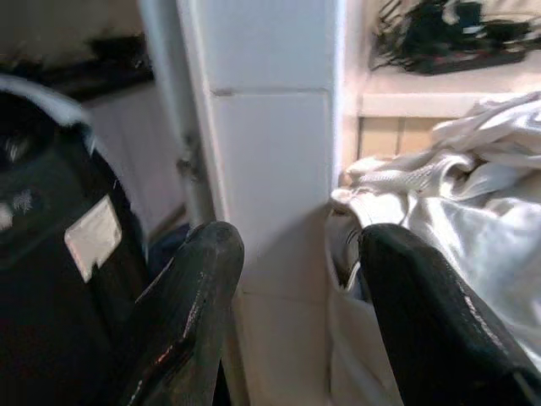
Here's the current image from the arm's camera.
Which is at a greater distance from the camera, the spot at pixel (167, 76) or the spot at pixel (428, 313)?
the spot at pixel (167, 76)
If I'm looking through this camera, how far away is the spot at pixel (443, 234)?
221 millimeters
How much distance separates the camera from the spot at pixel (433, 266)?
69 millimeters
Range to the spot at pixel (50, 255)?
274 millimeters
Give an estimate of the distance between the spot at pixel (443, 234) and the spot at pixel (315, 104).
172 millimeters
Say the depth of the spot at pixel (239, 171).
388 millimeters
